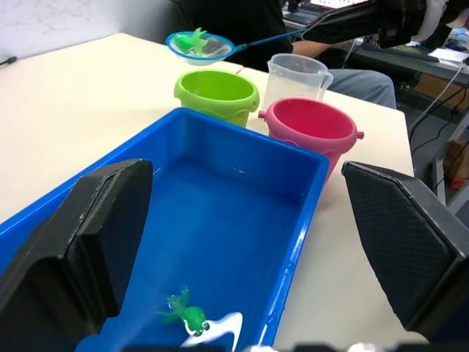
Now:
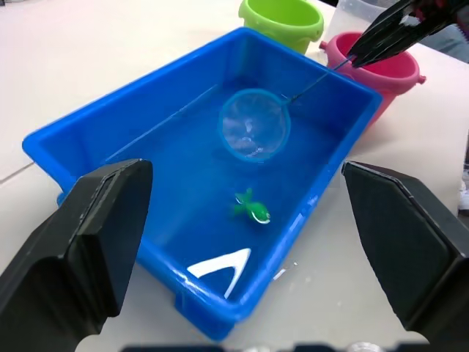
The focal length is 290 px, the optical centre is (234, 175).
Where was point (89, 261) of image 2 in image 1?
on the gripper
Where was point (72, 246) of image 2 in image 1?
on the gripper
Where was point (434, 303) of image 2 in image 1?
on the gripper
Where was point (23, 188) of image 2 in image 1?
out of view
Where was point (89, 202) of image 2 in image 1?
on the gripper
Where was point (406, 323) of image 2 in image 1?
on the gripper
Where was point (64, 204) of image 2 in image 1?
on the gripper
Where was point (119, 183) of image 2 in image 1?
on the gripper
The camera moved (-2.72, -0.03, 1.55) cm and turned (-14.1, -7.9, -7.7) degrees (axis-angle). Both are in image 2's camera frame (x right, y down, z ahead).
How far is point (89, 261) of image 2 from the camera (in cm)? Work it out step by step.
Same point in image 1: it moves with the camera, so can't triangulate
Estimated depth ~ 6.0 cm
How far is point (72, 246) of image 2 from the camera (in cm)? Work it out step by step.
Same point in image 1: it moves with the camera, so can't triangulate
Estimated depth ~ 5.5 cm
